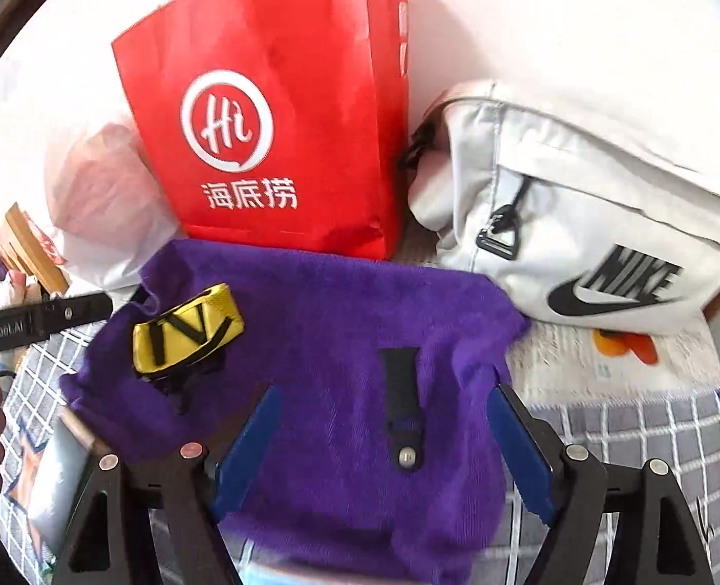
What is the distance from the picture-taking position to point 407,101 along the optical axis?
24.4 centimetres

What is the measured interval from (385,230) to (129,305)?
256mm

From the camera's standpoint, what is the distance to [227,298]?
0.860ft

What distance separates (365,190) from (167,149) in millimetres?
184

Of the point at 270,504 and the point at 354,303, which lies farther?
the point at 354,303

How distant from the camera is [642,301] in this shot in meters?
0.18

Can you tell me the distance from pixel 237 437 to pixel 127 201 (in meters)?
0.32

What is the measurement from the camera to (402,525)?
14.6cm

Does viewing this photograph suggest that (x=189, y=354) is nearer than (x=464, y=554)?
No

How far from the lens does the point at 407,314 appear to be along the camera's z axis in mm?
245

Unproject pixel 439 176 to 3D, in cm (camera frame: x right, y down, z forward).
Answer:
(6.1, -9.2, 23.2)

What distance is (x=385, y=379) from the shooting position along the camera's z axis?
0.722ft

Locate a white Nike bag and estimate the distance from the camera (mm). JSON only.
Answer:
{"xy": [583, 221], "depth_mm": 171}

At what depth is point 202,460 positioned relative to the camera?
0.07 meters

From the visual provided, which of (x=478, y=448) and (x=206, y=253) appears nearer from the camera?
(x=478, y=448)

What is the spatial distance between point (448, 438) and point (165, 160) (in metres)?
0.32

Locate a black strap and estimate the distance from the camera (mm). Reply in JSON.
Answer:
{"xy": [402, 405], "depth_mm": 205}

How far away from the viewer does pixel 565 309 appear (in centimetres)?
21.2

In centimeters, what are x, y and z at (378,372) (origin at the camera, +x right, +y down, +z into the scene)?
(1.3, 5.8, 22.4)
